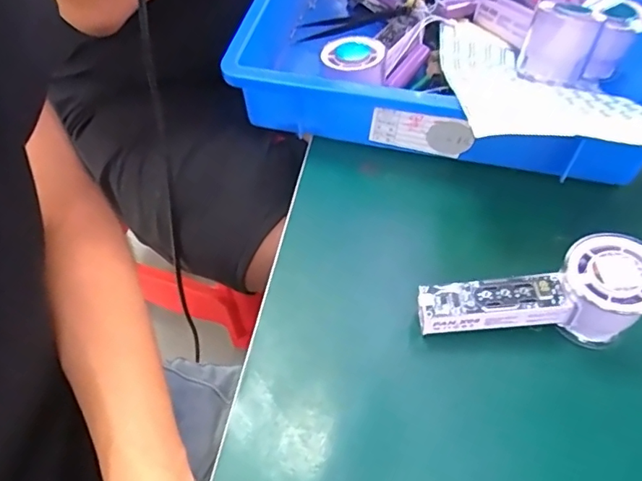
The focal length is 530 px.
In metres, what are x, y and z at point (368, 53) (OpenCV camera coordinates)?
(0.041, -0.164, 0.466)

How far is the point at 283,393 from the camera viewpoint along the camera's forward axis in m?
0.497

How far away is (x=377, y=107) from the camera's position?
441 mm

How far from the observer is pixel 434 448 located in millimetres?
422

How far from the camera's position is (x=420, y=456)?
16.77 inches

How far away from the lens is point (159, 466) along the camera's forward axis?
0.955 ft

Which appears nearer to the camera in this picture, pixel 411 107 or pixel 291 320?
pixel 411 107

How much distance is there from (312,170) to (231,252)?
0.130m

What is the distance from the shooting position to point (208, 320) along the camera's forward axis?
1.085 meters

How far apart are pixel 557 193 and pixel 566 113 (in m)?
0.066

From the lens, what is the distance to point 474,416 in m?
0.408

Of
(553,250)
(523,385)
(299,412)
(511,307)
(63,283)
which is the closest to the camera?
(63,283)

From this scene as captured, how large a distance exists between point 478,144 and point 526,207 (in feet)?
0.220

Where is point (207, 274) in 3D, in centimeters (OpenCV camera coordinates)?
(-13.3, 3.9, 60.9)

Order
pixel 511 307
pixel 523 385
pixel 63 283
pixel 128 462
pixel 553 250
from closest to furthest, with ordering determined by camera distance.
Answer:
pixel 128 462
pixel 63 283
pixel 511 307
pixel 523 385
pixel 553 250

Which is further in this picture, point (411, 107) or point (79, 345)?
point (411, 107)

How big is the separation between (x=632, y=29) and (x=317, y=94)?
0.289 meters

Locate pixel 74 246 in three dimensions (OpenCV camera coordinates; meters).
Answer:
(-0.157, 0.004, 0.326)

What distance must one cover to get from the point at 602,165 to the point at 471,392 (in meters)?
0.220

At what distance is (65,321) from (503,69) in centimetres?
45.2

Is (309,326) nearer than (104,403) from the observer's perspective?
No

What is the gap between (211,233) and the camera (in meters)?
0.546

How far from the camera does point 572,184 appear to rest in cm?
45.9
